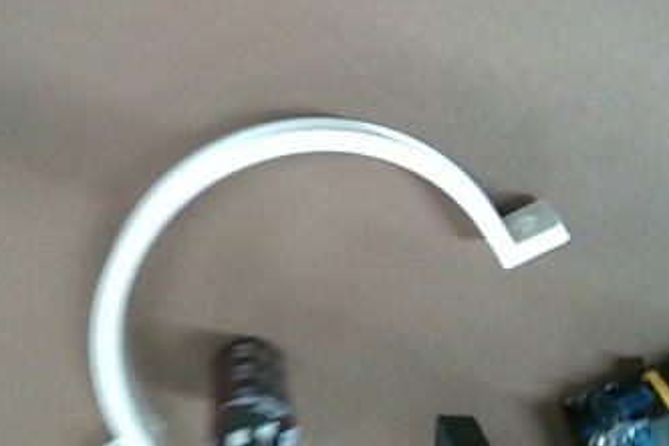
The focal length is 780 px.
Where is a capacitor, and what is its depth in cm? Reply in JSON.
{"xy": [256, 398], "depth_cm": 26.5}
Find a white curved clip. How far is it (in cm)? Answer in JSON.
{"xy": [208, 176], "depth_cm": 26.6}
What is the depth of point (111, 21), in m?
0.28
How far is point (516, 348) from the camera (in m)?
0.31
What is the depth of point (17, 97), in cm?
28.0
